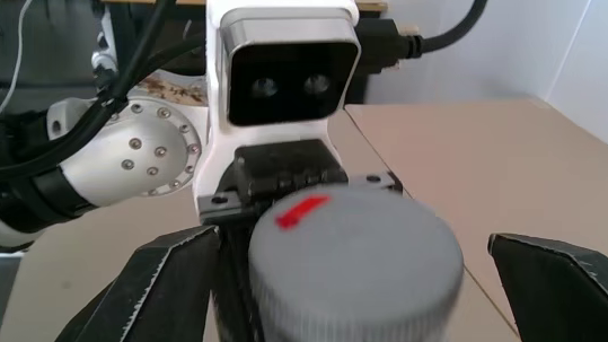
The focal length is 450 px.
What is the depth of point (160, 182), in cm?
23.8
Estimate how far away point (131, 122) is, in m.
0.215
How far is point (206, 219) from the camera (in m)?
0.140
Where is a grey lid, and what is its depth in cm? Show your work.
Pixel: (366, 272)
Edge pixels: (249, 254), (460, 280)
Size in the image = √((460 − 249)² + (280 − 254)²) = 213 px
Actual size ≈ 4.7 cm
Distance = focal length × actual size ÷ size in the image = 450 × 4.7 ÷ 213 = 9.9 cm
